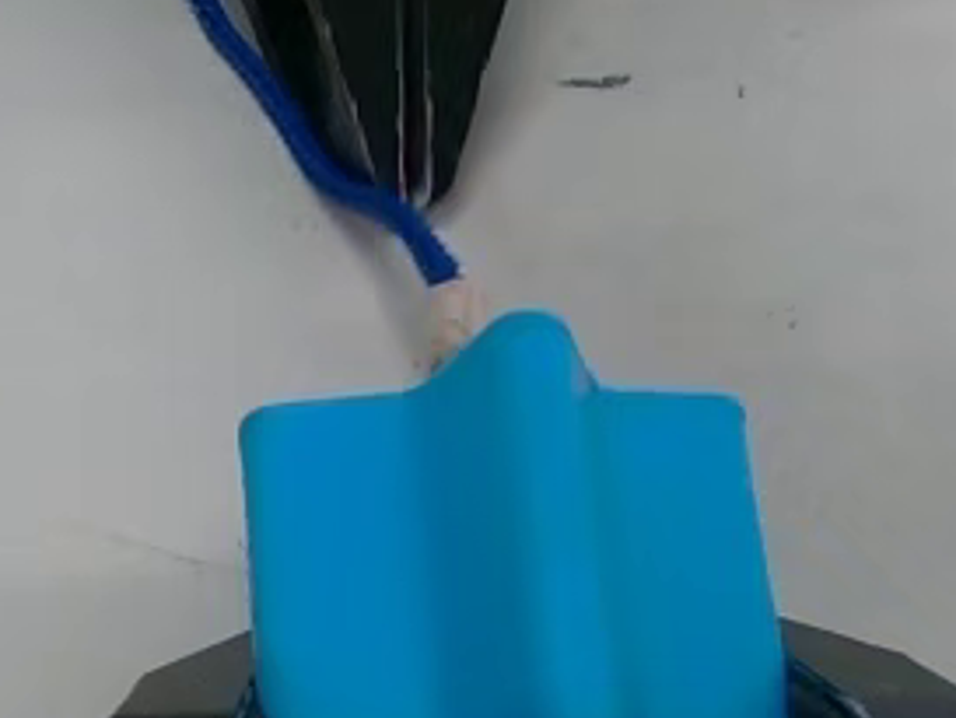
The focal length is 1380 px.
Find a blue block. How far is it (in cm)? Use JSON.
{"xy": [509, 590], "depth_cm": 7.5}
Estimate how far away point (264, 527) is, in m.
0.08
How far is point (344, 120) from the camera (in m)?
0.11
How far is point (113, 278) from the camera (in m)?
0.12
